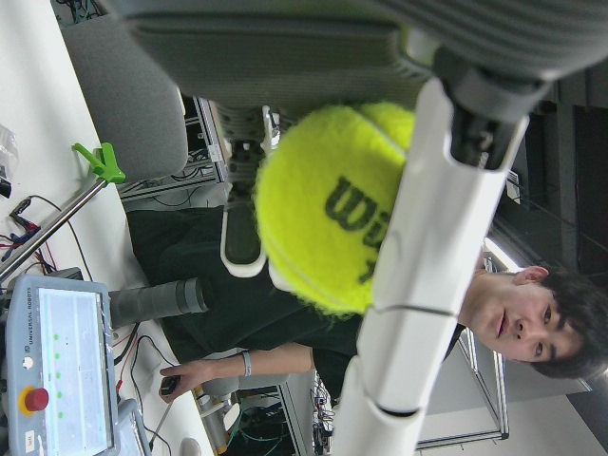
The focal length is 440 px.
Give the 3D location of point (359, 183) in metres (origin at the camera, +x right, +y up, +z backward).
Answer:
(0.012, 0.009, -0.095)

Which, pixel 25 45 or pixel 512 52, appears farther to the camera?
pixel 25 45

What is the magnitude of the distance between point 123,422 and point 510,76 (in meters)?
0.904

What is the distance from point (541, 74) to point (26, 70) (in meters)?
0.947

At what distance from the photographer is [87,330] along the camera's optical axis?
709 mm

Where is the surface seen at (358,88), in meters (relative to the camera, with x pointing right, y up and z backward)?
(0.011, 0.028, -0.090)

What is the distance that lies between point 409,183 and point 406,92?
0.070ft

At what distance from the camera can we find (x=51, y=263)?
781mm

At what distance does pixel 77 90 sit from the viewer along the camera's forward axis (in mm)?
943

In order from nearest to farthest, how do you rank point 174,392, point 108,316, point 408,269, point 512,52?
point 512,52 < point 408,269 < point 108,316 < point 174,392

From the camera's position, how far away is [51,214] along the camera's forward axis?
2.598ft

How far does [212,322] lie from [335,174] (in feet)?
3.219

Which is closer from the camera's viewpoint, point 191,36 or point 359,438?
point 191,36

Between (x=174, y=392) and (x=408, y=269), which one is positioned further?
(x=174, y=392)

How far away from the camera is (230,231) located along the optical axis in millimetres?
180

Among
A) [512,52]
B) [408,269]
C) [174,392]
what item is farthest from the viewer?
[174,392]

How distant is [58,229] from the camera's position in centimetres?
80.9

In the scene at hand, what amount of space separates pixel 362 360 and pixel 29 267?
0.791 metres

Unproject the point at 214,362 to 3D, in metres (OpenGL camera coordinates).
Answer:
(-0.219, -0.327, -1.053)

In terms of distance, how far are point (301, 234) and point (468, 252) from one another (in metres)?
0.038

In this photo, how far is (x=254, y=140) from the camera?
16.9 centimetres

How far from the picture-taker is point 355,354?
1073 millimetres

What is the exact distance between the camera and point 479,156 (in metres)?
0.075
